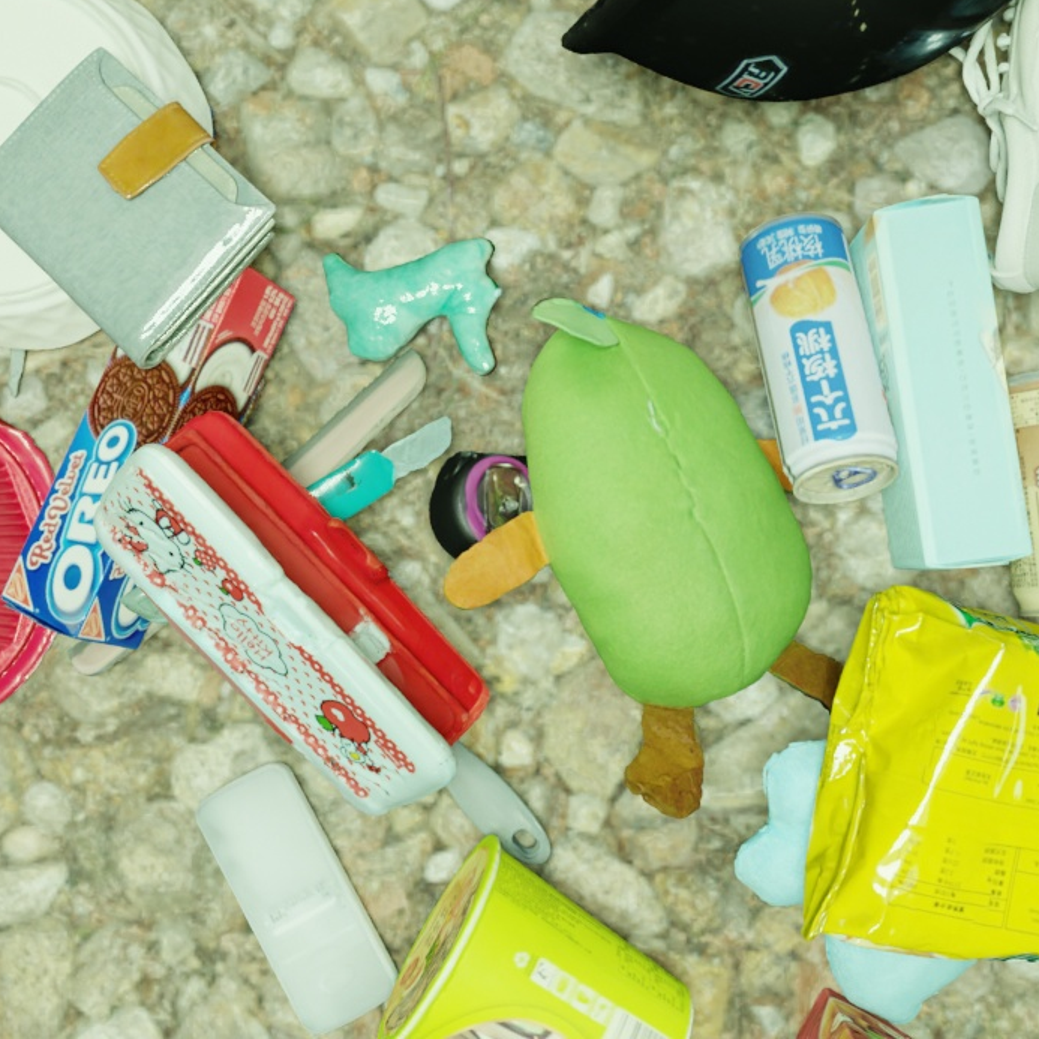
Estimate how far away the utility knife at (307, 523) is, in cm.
68.8
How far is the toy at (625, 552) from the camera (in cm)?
66.4
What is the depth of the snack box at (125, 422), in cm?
70.3
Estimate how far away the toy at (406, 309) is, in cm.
71.2
